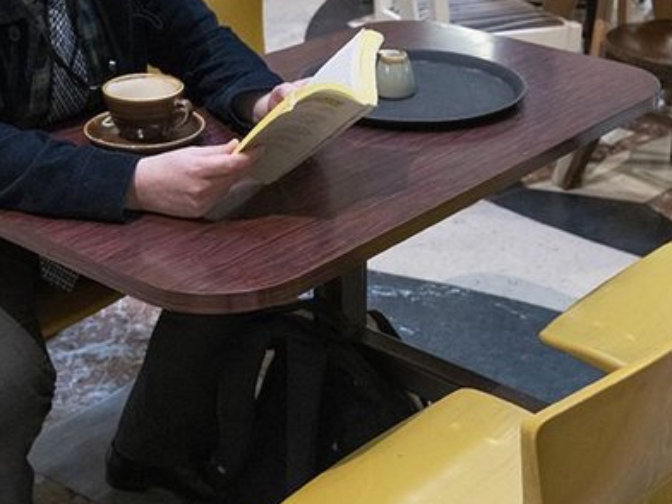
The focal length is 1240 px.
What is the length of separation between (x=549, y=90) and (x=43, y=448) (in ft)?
4.03

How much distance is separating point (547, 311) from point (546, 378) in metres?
0.33

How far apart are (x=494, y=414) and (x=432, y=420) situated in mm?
89

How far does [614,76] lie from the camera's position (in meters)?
2.08

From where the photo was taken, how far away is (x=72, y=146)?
165cm

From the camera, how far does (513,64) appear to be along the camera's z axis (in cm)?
213

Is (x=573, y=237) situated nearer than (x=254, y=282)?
No

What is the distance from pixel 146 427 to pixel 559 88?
3.03 feet

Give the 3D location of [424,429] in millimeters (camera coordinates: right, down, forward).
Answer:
(122, 246, 1726)

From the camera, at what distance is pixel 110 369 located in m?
2.76

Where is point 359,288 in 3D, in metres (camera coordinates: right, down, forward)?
(0.04, 0.06, 2.17)

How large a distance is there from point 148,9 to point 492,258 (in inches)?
59.2

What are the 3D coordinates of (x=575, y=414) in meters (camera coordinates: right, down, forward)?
(0.22, 0.15, 1.14)

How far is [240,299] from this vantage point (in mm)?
1382

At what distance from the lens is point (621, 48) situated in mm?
3508

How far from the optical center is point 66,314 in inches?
81.9

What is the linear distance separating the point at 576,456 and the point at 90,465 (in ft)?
4.72

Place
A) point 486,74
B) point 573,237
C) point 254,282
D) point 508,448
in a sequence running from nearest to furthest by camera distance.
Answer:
point 254,282 → point 508,448 → point 486,74 → point 573,237

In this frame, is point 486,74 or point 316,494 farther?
point 486,74

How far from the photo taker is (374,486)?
1.61 metres

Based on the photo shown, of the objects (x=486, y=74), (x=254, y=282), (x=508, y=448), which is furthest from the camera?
(x=486, y=74)

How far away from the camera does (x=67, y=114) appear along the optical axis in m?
1.93

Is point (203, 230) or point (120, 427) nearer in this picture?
point (203, 230)
